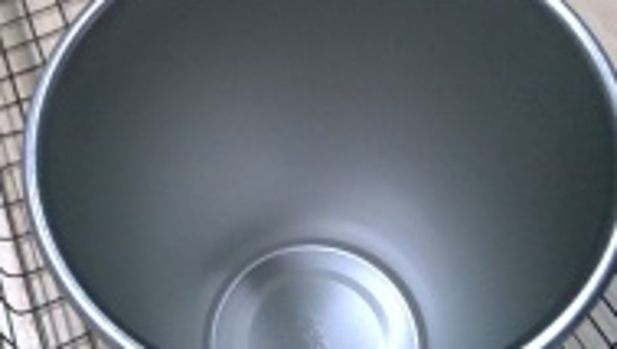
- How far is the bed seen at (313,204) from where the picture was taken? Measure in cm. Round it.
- I don't see any bed in this image.
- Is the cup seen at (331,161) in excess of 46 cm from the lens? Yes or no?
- No.
